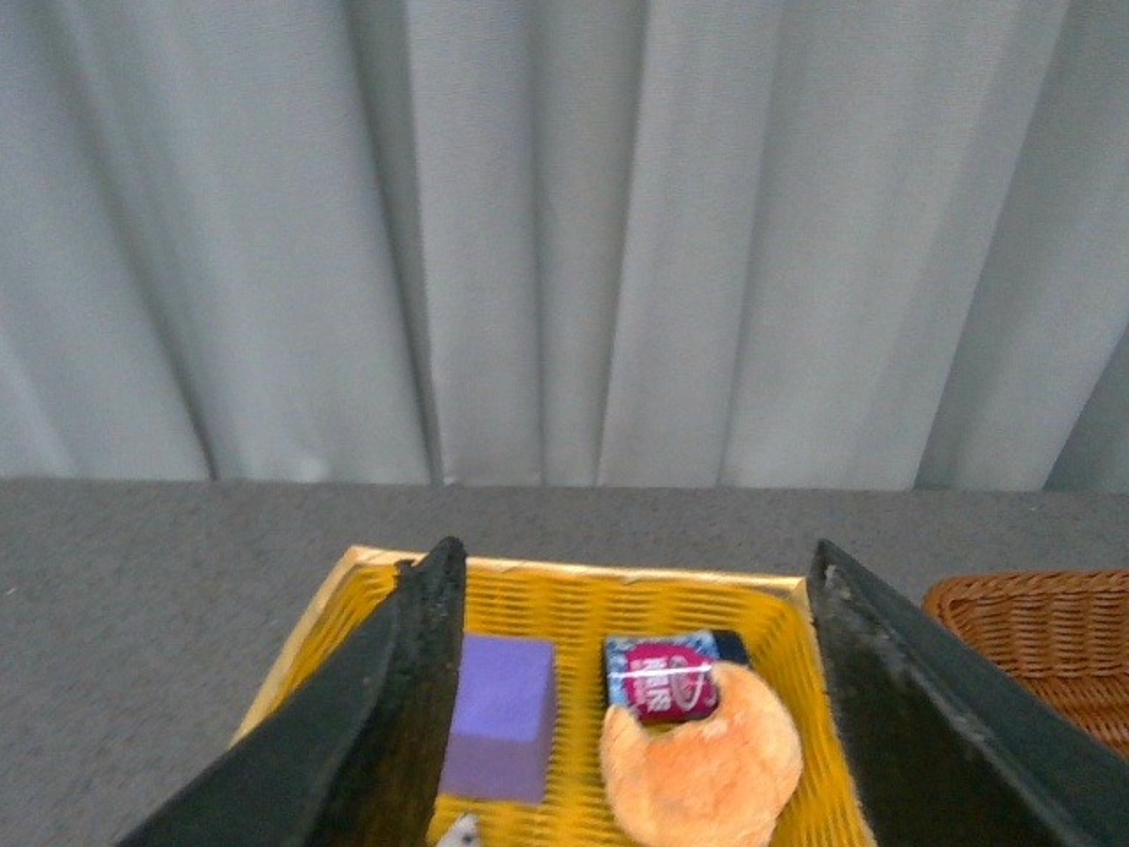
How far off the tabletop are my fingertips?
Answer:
11.5 inches
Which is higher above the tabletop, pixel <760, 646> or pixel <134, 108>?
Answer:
pixel <134, 108>
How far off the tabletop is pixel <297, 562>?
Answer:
0.0 inches
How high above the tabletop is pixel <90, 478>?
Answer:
0.0 inches
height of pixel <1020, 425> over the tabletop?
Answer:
2.2 inches
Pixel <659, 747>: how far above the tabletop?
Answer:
2.2 inches
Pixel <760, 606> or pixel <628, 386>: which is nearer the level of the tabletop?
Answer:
pixel <760, 606>
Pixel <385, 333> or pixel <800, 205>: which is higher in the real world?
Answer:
pixel <800, 205>
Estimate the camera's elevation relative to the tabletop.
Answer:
14.5 inches
